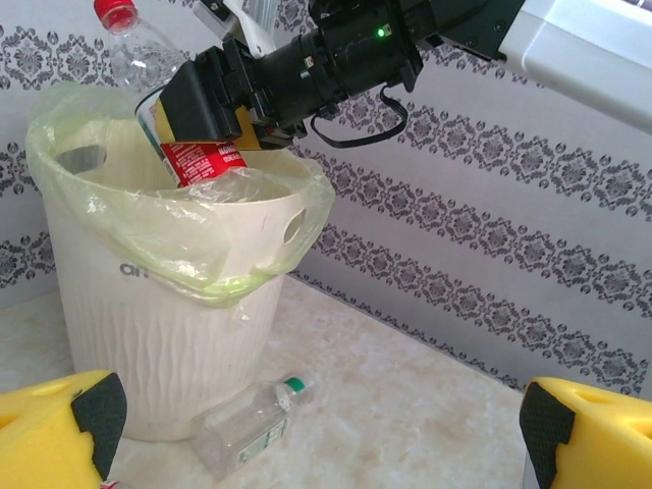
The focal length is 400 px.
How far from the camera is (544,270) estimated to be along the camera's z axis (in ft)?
2.087

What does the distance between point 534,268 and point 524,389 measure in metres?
0.230

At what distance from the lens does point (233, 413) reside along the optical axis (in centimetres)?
44.7

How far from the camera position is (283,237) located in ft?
1.234

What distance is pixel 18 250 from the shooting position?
560 millimetres

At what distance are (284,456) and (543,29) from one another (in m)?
0.465

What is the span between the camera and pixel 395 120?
27.27 inches

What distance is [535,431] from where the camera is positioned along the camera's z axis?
88 mm

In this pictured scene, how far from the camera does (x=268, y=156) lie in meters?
0.494

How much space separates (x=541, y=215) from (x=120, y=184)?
60.3 cm

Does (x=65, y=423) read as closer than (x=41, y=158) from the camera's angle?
Yes

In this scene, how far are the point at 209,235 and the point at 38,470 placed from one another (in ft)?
0.811

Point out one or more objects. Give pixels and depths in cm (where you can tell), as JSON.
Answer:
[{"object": "bin", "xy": [154, 337], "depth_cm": 36.1}, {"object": "clear green-capped bottle", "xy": [250, 422]}]

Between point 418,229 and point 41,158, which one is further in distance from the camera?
point 418,229

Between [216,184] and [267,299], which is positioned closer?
[216,184]

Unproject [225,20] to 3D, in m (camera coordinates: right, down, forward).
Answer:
(-0.073, -0.178, 0.312)

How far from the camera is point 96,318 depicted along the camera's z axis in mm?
359

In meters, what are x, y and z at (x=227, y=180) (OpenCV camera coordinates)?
(-0.068, -0.050, 0.300)
